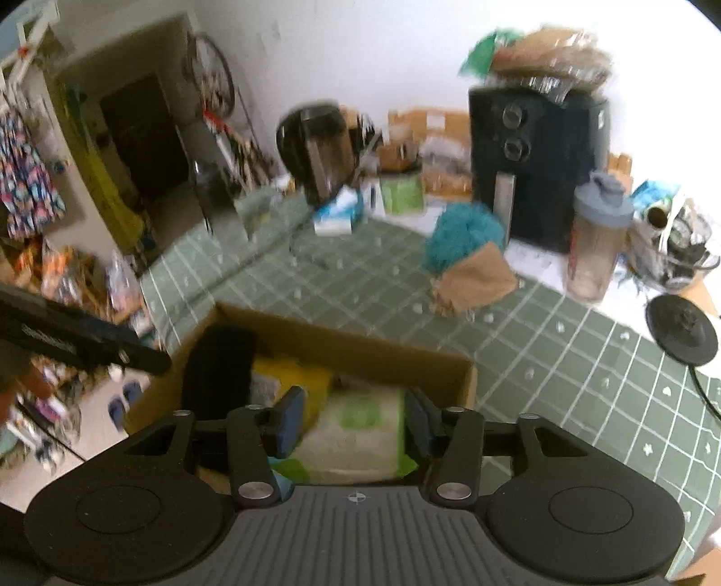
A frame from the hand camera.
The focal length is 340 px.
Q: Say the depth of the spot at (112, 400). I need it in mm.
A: 1424 mm
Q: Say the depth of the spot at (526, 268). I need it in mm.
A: 498 mm
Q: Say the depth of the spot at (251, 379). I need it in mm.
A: 281 mm
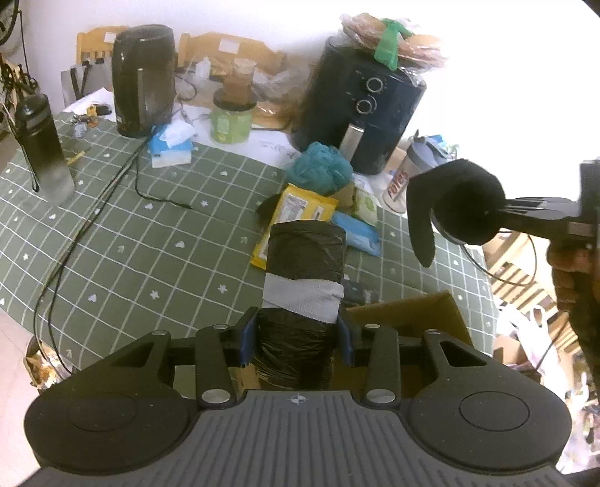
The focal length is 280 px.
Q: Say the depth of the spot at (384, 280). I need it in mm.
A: 492 mm
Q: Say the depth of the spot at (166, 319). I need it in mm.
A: 351 mm
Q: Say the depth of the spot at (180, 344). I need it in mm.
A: 88 mm
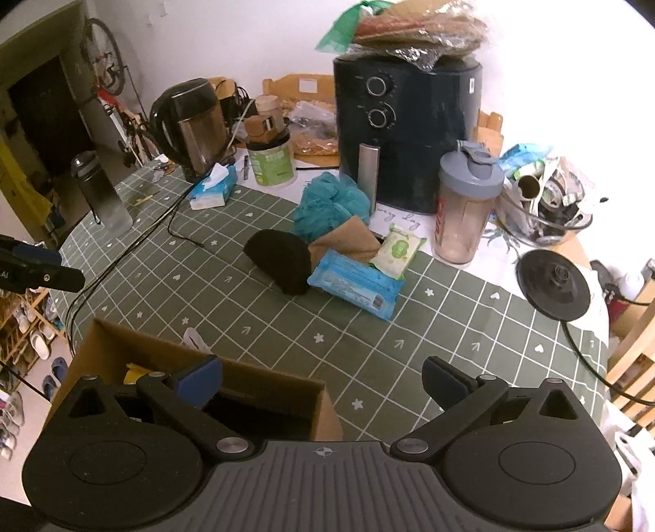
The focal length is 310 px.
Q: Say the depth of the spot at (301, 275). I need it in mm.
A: 427 mm
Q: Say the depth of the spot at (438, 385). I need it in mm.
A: 119 mm
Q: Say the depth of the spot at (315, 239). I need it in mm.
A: 458 mm
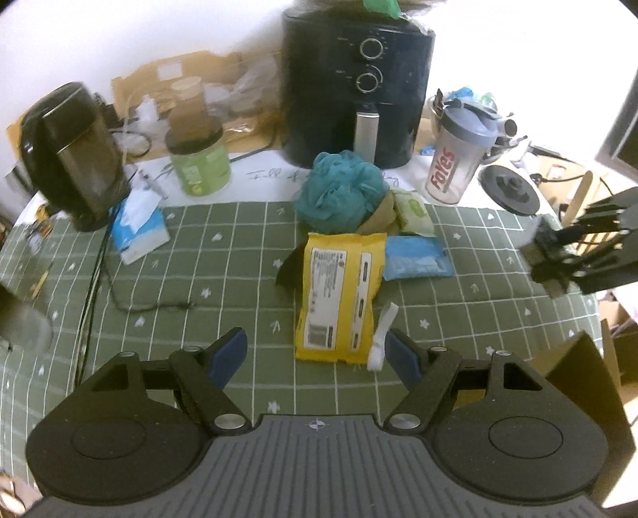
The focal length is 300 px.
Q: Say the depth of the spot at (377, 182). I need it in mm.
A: 376 mm
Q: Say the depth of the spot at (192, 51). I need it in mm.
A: 572 mm
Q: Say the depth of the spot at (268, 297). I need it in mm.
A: 368 mm
